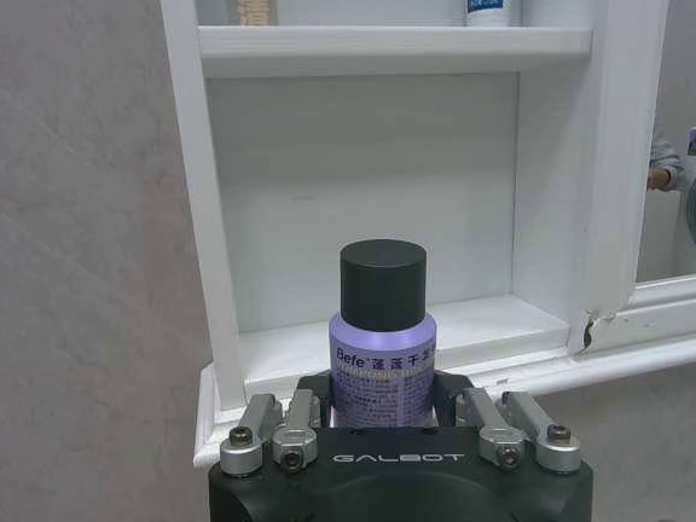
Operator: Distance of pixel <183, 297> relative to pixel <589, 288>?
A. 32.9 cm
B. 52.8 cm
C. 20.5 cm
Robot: A. 32.9 cm
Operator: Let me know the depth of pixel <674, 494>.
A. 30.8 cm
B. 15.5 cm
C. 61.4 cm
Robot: C. 61.4 cm
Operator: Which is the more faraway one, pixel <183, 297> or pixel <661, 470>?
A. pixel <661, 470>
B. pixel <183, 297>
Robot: A. pixel <661, 470>
